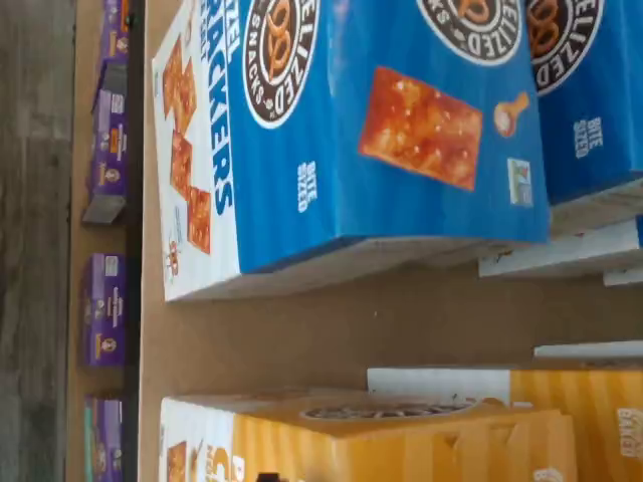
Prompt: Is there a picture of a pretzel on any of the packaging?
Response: Yes, there are pretzels pictured on the packaging.

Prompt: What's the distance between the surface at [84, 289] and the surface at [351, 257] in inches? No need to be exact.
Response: 28 inches

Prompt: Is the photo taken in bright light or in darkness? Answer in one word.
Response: Bright

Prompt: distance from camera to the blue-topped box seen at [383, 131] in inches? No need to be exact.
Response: 6 inches

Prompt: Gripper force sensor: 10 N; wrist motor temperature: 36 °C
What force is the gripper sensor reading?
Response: The gripper force sensor reads 10 N.

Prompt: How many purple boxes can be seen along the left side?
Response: There are four purple boxes along the left side.

